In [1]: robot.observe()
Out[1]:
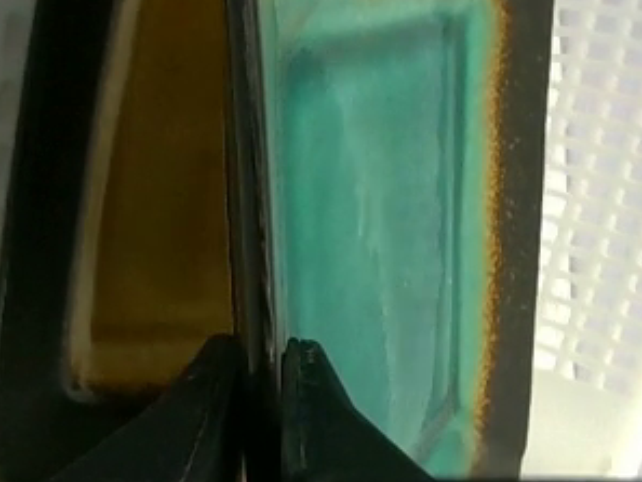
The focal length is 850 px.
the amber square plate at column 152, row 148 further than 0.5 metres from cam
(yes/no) no
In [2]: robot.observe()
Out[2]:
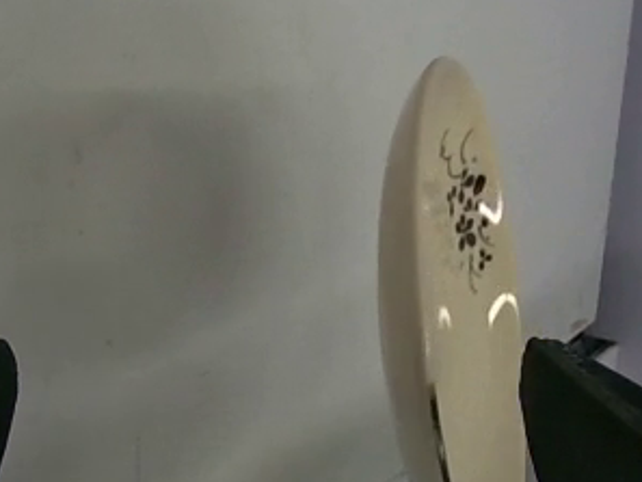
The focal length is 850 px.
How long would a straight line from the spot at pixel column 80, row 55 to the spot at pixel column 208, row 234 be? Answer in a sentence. Taking depth into account, the spot at pixel column 80, row 55 and the spot at pixel column 208, row 234 are 0.087 metres apart.
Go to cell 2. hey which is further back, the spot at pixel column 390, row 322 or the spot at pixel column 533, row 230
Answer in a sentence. Of the spot at pixel column 390, row 322 and the spot at pixel column 533, row 230, the more distant from the viewpoint is the spot at pixel column 533, row 230.
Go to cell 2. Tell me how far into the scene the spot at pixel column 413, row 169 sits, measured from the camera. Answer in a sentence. The z-distance from the camera to the spot at pixel column 413, row 169 is 0.196 metres.
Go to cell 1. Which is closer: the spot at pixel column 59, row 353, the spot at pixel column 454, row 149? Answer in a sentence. Looking at the spot at pixel column 59, row 353 and the spot at pixel column 454, row 149, the camera sits closer to the spot at pixel column 59, row 353.
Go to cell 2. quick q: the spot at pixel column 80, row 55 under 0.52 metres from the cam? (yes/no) yes
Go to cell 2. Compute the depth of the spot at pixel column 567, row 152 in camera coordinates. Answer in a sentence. The estimated depth of the spot at pixel column 567, row 152 from the camera is 0.630 metres.
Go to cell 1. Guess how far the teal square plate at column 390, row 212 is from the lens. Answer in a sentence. From where the picture was taken, the teal square plate at column 390, row 212 is about 0.212 metres away.
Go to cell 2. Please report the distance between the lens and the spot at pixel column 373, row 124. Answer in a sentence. The depth of the spot at pixel column 373, row 124 is 0.397 metres.
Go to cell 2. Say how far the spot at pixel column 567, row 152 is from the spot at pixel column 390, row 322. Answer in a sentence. Between the spot at pixel column 567, row 152 and the spot at pixel column 390, row 322, the distance is 0.474 metres.
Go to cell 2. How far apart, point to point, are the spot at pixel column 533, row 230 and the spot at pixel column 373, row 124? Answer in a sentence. As the crow flies, the spot at pixel column 533, row 230 to the spot at pixel column 373, row 124 is 0.239 metres.
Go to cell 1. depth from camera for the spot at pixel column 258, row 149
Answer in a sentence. The distance between the lens and the spot at pixel column 258, row 149 is 0.114 metres.
